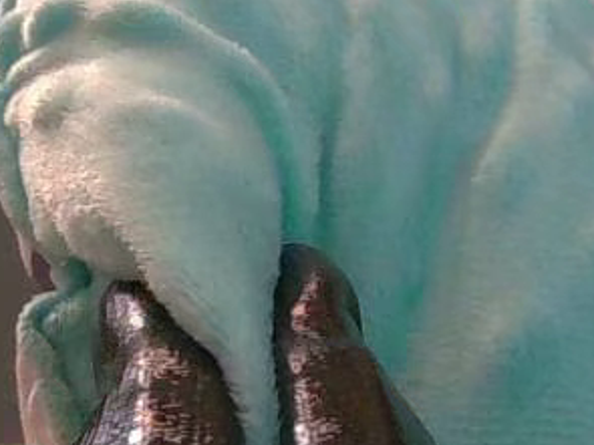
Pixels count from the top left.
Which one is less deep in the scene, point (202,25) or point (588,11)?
Point (202,25) is nearer.

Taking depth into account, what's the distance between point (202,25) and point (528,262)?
5.7 cm

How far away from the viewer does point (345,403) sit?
I'd estimate 6.8 cm.

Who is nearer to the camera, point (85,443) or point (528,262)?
I'd say point (85,443).

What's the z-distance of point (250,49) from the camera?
Point (250,49) sits about 11.8 cm away.

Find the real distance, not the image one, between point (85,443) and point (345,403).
That's roughly 2.2 cm.

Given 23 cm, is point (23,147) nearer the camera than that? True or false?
True.

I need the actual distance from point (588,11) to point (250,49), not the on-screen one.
roughly 7.8 cm

